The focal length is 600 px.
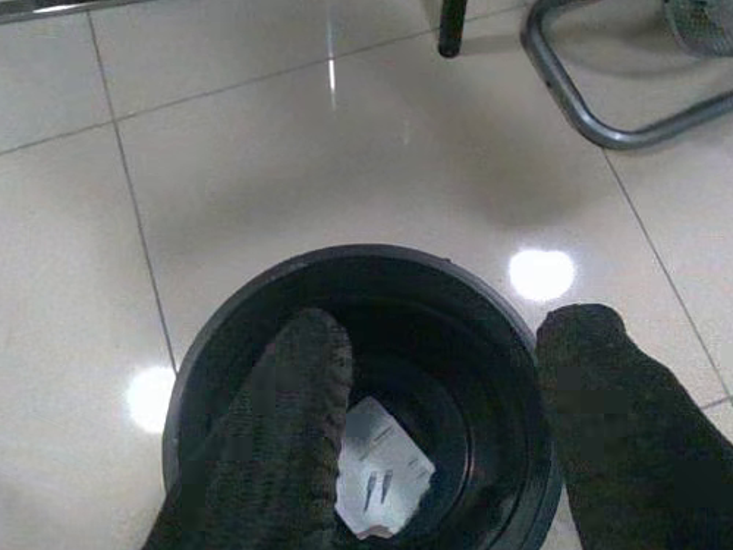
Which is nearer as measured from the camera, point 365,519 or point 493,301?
point 493,301

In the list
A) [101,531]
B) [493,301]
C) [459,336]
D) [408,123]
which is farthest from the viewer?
[408,123]

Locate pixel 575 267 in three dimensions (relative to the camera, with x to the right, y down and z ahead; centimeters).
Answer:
(23.8, -0.8, 66.8)

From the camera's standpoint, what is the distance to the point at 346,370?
98mm

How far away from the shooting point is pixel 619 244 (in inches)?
26.60

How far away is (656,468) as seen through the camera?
2.56 inches

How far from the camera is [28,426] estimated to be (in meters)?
0.626

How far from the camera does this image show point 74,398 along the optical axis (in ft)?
2.081

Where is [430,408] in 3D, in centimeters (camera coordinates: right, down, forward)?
(6.5, 13.5, 60.0)

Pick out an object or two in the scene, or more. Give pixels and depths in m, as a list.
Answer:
- tiled floor [57,282]: 0.677 m
- crumpled white paper [381,484]: 0.566 m

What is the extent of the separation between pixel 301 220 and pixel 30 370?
32.8 cm

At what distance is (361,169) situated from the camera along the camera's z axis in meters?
0.716

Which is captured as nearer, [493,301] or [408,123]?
[493,301]

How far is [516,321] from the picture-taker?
39.6 cm

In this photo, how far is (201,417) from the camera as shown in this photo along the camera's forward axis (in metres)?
0.401

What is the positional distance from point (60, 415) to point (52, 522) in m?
0.104

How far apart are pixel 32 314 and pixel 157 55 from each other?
35.0cm

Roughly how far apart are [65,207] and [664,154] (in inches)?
27.92
